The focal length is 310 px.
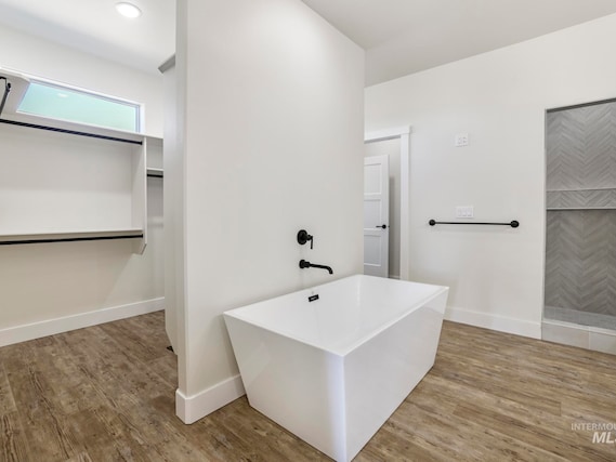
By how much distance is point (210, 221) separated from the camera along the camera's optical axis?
1.73 m

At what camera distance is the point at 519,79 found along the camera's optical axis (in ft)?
9.52

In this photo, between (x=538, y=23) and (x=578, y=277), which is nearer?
(x=538, y=23)

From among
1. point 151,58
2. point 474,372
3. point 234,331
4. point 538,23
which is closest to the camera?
point 234,331

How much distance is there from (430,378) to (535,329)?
1.43 meters

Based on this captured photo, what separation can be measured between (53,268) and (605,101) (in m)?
5.01

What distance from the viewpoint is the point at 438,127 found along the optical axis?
11.0 ft

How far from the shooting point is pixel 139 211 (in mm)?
3208

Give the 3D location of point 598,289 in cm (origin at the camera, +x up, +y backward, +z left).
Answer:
(-61, -324, -300)

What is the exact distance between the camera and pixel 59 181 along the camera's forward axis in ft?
9.29

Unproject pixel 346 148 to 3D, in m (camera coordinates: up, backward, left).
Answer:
(0.74, -2.79, -0.35)

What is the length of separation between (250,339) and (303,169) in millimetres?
1304

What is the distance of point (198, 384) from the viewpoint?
169 cm

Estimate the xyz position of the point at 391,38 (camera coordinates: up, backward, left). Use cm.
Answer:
(175, -282, -75)

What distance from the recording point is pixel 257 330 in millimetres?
1509

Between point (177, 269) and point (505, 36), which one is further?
point (505, 36)

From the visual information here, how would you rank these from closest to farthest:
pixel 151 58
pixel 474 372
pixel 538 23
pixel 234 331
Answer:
1. pixel 234 331
2. pixel 474 372
3. pixel 538 23
4. pixel 151 58

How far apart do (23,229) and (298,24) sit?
2862 mm

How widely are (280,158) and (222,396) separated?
155 cm

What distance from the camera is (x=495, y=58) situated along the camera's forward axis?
3.02m

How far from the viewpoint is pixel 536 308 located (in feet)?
9.30

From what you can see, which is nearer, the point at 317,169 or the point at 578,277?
the point at 317,169

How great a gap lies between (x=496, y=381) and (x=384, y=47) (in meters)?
2.95
